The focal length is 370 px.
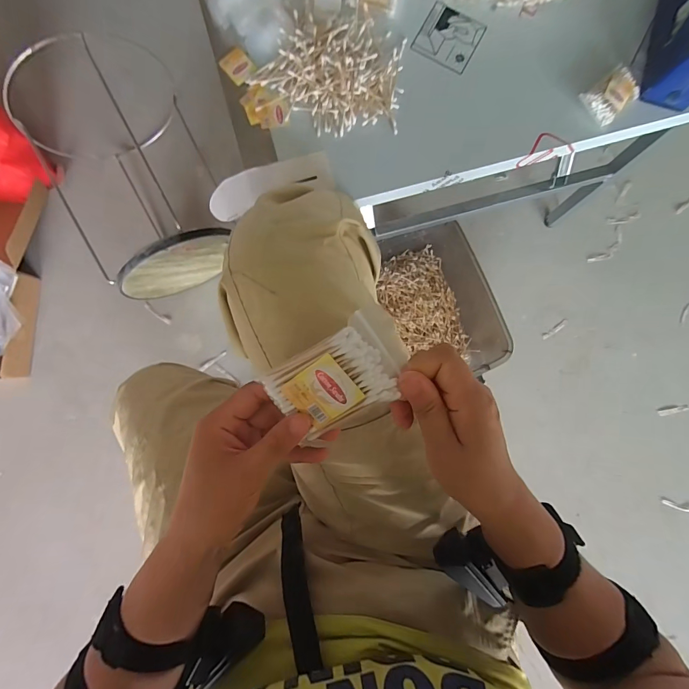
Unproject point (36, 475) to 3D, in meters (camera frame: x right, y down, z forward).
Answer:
(-0.787, 0.335, 0.949)

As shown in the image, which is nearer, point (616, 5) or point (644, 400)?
point (616, 5)

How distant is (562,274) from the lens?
1.017m

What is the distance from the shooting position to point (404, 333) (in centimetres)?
91.7

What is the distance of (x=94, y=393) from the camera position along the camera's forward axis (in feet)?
3.229

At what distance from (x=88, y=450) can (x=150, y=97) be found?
94.2cm

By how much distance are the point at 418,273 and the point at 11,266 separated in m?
0.982

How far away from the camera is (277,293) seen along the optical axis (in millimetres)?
298

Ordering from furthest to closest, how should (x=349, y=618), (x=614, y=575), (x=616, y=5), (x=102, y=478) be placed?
1. (x=102, y=478)
2. (x=614, y=575)
3. (x=616, y=5)
4. (x=349, y=618)

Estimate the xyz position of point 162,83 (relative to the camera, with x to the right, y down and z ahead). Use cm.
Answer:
(-46.2, -66.5, 94.3)

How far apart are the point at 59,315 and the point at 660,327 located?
159.6 cm

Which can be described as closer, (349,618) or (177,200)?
(349,618)

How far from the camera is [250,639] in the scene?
0.281 m

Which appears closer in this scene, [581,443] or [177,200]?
[581,443]

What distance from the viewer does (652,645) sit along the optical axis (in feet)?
0.865

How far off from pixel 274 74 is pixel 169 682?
699 millimetres

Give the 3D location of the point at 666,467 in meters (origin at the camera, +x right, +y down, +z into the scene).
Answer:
(0.887, 0.339, 1.021)

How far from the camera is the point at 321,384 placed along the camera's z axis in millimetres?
247

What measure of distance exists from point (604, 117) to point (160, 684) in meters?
0.826

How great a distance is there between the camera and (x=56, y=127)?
1046 millimetres

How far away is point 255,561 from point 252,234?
32.7cm

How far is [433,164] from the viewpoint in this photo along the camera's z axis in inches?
26.22

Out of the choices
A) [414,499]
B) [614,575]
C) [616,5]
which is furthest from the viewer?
[614,575]
